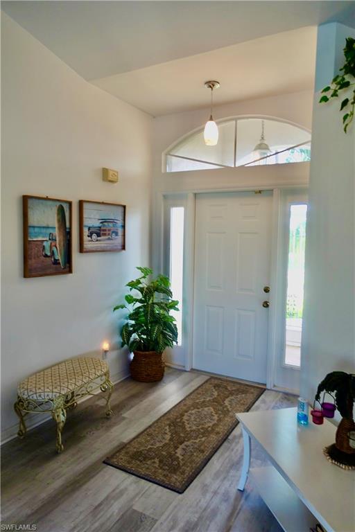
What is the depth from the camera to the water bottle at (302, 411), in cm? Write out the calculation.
Edge pixels: (302, 397), (302, 426)
Real span parallel to the image plane ≈ 16.8 cm
Span in the image = 426 - 397 = 29 px
Focal length ≈ 360 px
Depth = focal length × real span / span in the image = 360 × 16.8 / 29 = 208.6 cm
